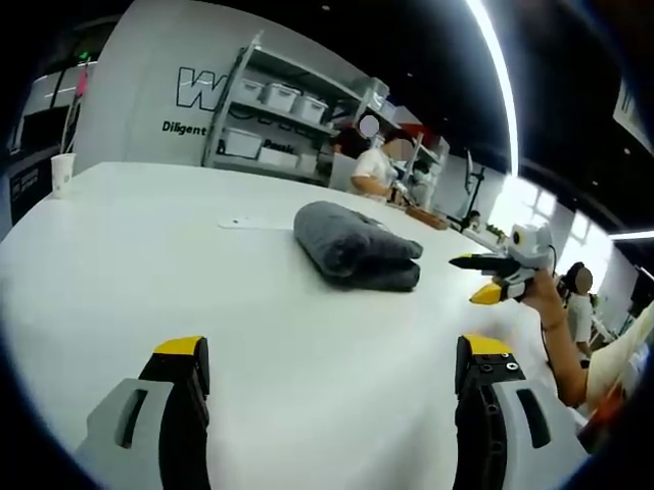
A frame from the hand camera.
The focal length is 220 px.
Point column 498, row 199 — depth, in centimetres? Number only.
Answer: 403.0
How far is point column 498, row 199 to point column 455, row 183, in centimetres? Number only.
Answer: 121.4
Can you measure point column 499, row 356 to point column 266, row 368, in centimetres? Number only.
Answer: 14.6
